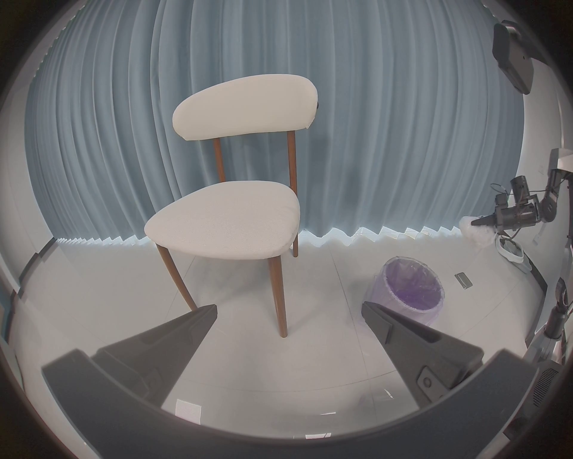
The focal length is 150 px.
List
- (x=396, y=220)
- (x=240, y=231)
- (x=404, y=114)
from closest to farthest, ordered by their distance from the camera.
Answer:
1. (x=240, y=231)
2. (x=404, y=114)
3. (x=396, y=220)

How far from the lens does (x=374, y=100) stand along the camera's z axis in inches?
19.65

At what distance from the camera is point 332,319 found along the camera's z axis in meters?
0.549

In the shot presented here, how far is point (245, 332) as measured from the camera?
0.508m

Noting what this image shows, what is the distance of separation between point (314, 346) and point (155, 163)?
1.090m

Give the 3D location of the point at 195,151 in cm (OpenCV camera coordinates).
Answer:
(-42.7, -36.5, 61.4)

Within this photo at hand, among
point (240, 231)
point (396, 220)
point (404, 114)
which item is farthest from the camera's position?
point (396, 220)

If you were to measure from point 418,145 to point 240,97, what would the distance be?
3.030ft

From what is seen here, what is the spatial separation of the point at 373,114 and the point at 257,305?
976 mm

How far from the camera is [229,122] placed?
420 millimetres

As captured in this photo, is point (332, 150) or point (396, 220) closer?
point (332, 150)

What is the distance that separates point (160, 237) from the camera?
279mm

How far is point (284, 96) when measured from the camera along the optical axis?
1.122 ft

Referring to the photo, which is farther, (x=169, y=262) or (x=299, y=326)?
(x=299, y=326)

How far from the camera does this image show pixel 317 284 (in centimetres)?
69.2

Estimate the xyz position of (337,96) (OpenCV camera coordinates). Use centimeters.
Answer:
(22.1, -56.7, 51.9)

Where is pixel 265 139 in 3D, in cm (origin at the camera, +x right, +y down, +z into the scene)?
(-9.7, -41.9, 65.6)

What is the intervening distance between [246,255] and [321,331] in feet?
1.540

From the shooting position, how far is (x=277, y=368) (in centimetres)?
40.6

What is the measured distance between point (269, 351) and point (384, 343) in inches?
21.36

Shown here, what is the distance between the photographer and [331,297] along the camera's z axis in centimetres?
63.0

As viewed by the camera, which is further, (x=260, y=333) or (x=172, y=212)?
(x=260, y=333)

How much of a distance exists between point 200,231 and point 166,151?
2.025 ft
